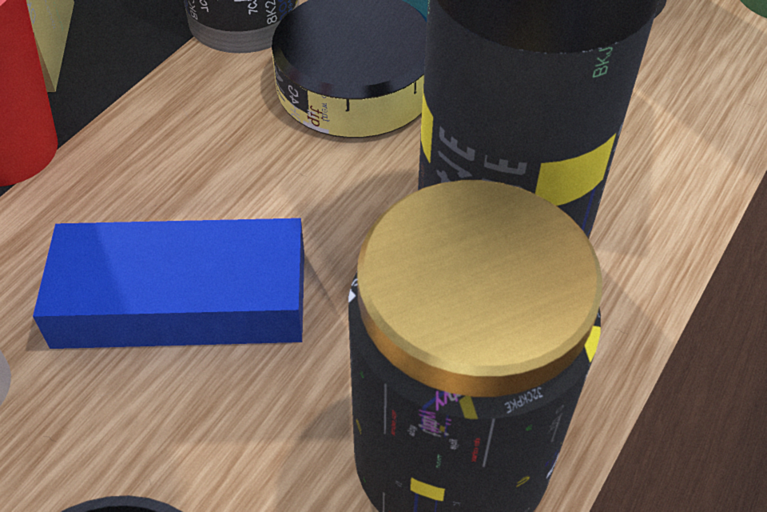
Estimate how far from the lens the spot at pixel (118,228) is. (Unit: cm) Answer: 39.7cm
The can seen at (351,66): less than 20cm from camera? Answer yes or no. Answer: no
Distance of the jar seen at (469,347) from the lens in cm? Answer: 24.4cm
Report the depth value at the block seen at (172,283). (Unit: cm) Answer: 37.9cm
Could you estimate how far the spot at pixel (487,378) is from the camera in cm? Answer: 24.2cm
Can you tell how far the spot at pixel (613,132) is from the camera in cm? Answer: 32.3cm
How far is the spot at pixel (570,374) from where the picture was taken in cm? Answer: 26.0cm
